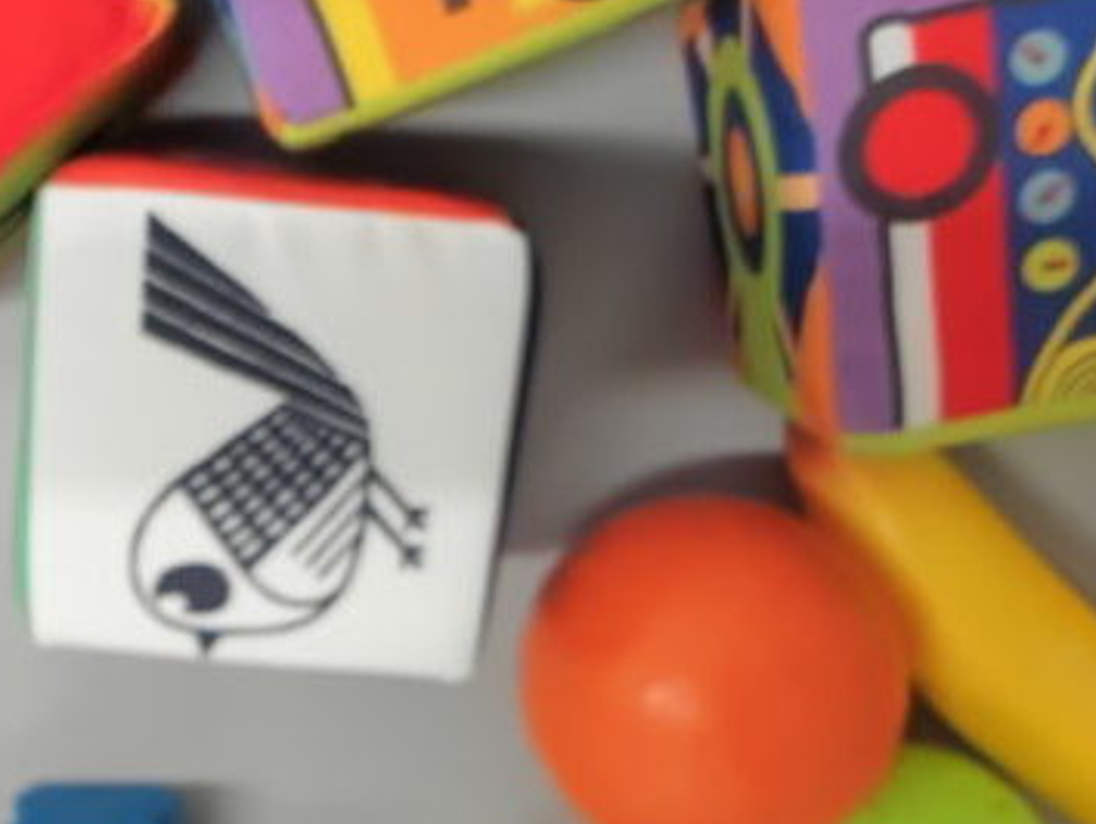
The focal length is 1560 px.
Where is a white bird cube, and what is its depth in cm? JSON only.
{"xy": [280, 354], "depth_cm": 25.0}
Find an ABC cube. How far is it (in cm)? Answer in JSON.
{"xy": [1001, 128], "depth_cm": 23.8}
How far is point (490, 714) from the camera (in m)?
0.35
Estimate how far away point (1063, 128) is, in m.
0.24
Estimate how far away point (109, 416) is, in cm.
25.3
